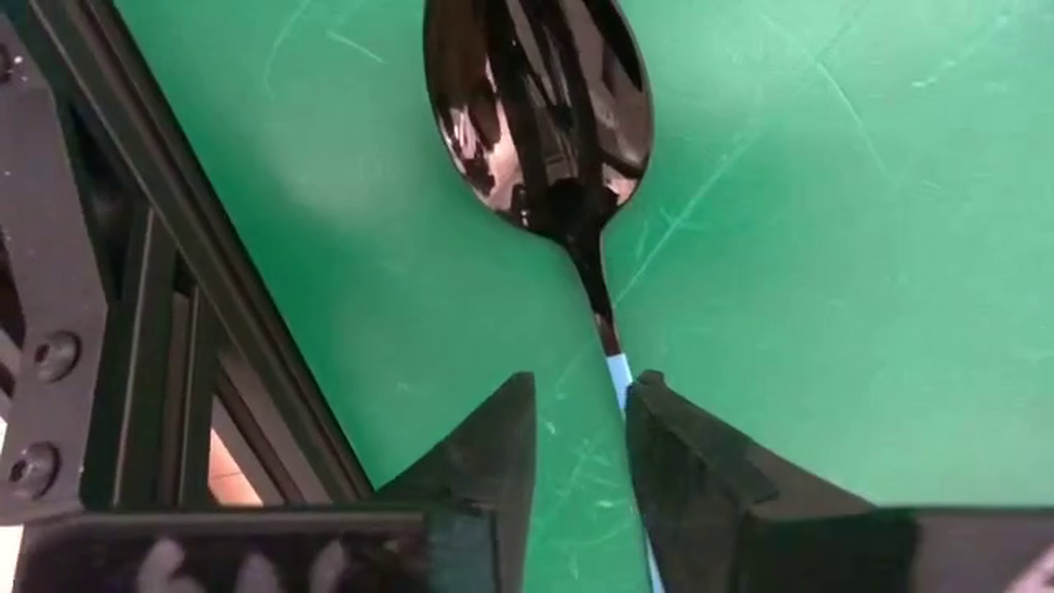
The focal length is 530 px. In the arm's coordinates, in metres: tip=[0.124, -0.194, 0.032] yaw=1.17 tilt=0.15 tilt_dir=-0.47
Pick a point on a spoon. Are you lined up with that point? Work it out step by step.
Spoon: at (544, 114)
Spot straight below the gripper: (567, 264)
Offset right in the picture ≈ -0.007 m
Offset up in the picture ≈ 0.046 m
Picture right, in the arm's axes = (cos(yaw), sin(yaw)) = (cos(1.17), sin(1.17)) = (0.390, 0.921)
Picture up, in the arm's axes = (-sin(yaw), cos(yaw)) = (-0.921, 0.390)
Move = offset right × picture right + offset up × picture up = -0.007 × (0.390, 0.921) + 0.046 × (-0.921, 0.390) = (-0.045, 0.011) m
New position = tip + move = (0.124, -0.194) + (-0.045, 0.011) = (0.079, -0.183) m
Length of the move = √((-0.045)² + 0.011²) = 0.046 m
Lined up (within 0.02 m)? 0.046 ≥ 0.02, so no
